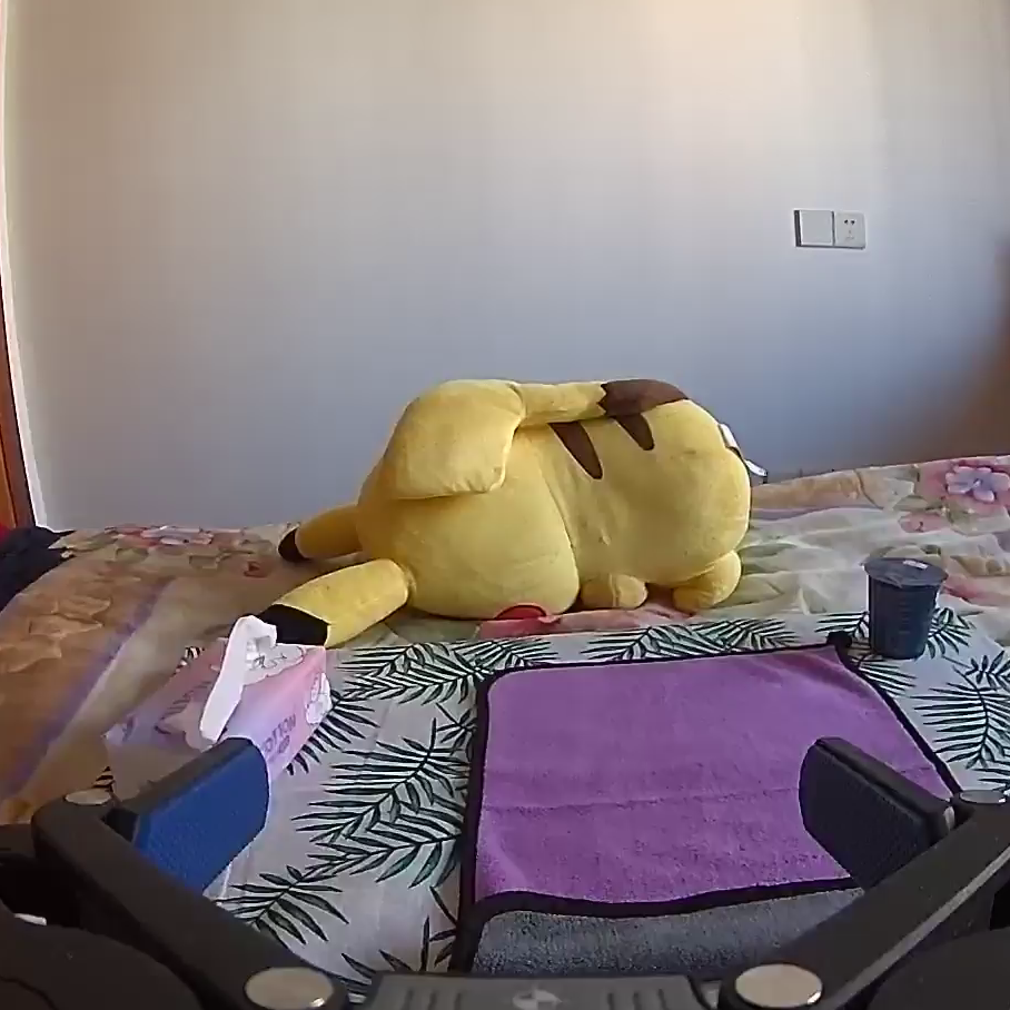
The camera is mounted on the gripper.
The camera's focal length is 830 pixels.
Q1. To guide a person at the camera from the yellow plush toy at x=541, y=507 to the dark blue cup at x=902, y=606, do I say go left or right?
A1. Right.

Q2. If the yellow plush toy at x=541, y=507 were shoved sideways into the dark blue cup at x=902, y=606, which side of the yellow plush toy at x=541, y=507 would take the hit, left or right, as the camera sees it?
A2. Right.

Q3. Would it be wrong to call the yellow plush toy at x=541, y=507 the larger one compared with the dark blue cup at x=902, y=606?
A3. No.

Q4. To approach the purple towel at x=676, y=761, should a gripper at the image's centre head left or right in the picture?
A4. Right.

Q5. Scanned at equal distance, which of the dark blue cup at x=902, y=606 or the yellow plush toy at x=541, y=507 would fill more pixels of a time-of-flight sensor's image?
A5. The yellow plush toy.

